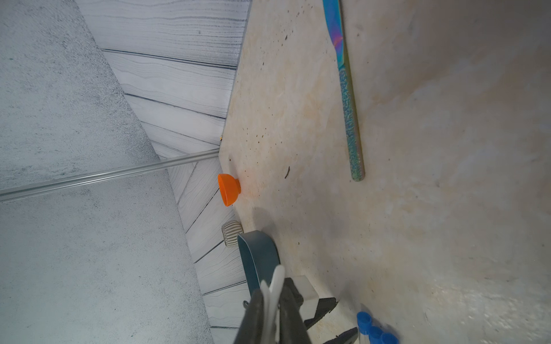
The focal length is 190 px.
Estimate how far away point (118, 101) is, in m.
0.47
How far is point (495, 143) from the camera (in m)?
0.11
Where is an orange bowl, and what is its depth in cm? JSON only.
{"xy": [230, 188], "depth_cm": 62.2}
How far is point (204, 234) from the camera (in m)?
0.81
